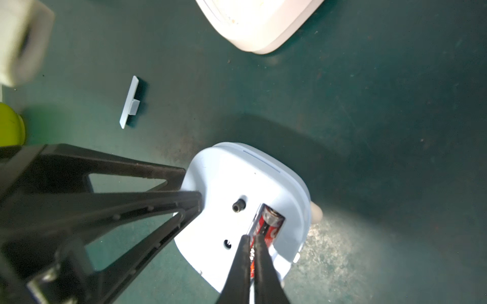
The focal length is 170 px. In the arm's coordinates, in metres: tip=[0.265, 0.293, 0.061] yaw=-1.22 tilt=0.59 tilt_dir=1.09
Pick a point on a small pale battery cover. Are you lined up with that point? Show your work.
Small pale battery cover: pixel (129, 103)
Spot straight below the gripper: (255, 236)
Error right in the image ≈ -0.166 m
Error up in the image ≈ 0.095 m
Image right, in the arm's axes = (cos(yaw), sin(yaw)) = (cos(-1.22), sin(-1.22)) = (0.344, -0.939)
Image up, in the arm's axes = (-sin(yaw), cos(yaw)) = (0.939, 0.344)
Move = error right × image right + error up × image up = -0.166 × (0.344, -0.939) + 0.095 × (0.939, 0.344) = (0.032, 0.189) m
Goal = tip + move = (0.265, 0.293) + (0.032, 0.189) = (0.297, 0.482) m
Length of the move = √(0.032² + 0.189²) = 0.192 m
Lined up (within 0.02 m)? 0.192 ≥ 0.02, so no
